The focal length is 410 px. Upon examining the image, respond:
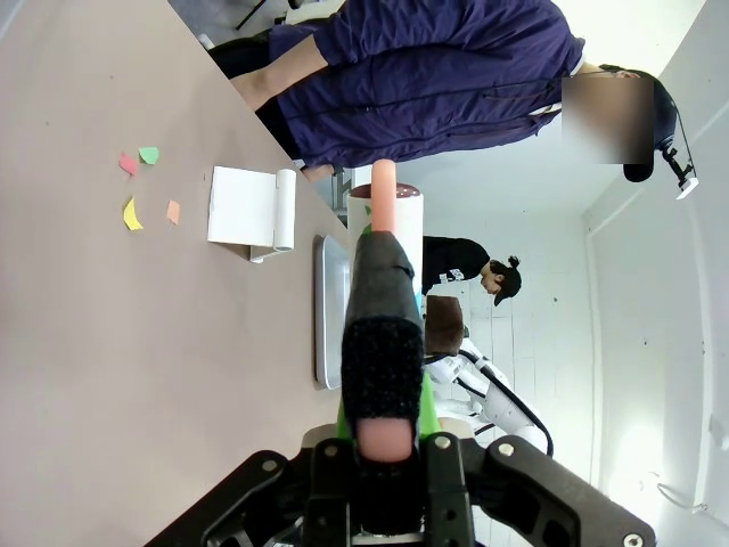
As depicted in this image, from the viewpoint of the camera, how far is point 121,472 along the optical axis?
0.31 m

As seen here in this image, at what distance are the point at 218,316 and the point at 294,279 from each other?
0.954 feet

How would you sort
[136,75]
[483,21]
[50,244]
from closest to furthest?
[50,244]
[136,75]
[483,21]

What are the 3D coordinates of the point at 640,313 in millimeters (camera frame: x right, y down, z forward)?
(2396, 167, 3150)

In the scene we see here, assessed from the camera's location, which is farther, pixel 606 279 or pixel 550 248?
pixel 550 248

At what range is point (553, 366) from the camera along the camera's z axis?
3934 millimetres

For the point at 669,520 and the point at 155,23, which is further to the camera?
the point at 669,520

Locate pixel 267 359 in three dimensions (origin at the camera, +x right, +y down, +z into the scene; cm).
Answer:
(-17.3, 10.5, 65.3)

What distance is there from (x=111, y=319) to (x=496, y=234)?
4323 mm

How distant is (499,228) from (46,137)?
441.8 centimetres

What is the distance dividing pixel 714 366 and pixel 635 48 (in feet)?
7.44

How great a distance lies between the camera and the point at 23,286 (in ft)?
0.72

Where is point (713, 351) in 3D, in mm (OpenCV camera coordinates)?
(2395, 396, 2173)

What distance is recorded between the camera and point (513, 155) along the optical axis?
10.936 feet

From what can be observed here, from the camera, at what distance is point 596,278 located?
3989mm

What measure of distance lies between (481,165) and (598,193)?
1357mm

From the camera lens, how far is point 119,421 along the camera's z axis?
316 millimetres

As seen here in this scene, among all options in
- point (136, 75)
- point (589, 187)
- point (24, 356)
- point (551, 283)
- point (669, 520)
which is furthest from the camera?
point (551, 283)

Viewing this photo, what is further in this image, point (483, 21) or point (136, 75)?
point (483, 21)

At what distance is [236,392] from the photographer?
54.6 centimetres

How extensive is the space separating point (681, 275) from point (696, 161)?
2.935 ft

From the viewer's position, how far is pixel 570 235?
416.1cm

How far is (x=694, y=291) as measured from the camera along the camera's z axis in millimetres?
2430
